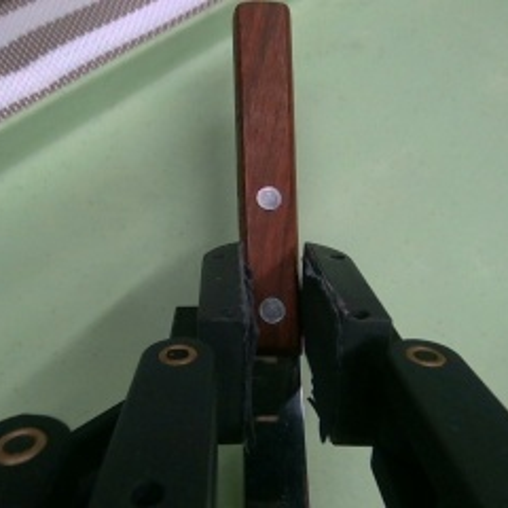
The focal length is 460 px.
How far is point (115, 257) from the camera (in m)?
0.130
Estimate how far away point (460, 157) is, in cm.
16.8
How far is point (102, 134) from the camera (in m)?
0.144
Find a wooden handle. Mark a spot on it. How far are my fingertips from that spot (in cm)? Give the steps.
Where the fingertips would meet: at (272, 284), depth ~ 11.4 cm
Wooden handle: at (261, 39), depth ~ 10.0 cm
Forward = object depth - fingertip depth = 10.0 - 11.4 = -1.4 cm
Right of the fingertips ~ -0.3 cm
Down from the fingertips ~ -5.4 cm
Distance = sqrt(forward**2 + right**2 + down**2) = sqrt((-1.4)**2 + (-0.3)**2 + (-5.4)**2) = 5.6 cm
